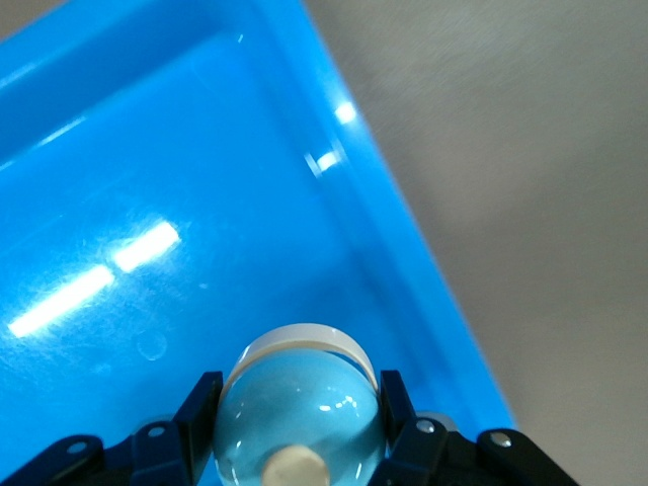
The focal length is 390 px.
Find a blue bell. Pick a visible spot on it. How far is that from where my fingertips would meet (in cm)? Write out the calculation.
Where the fingertips would meet: at (300, 387), depth ~ 16.4 cm
Blue bell: at (300, 422), depth ~ 11.2 cm
Ahead = object depth - fingertip depth = 11.2 - 16.4 = -5.2 cm
Right of the fingertips ~ 0.3 cm
Down from the fingertips ~ -0.8 cm
Straight-line distance = sqrt(ahead**2 + right**2 + down**2) = sqrt((-5.2)**2 + 0.3**2 + (-0.8)**2) = 5.3 cm
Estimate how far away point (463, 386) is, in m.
0.17
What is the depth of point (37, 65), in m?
0.14
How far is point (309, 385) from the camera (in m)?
0.12
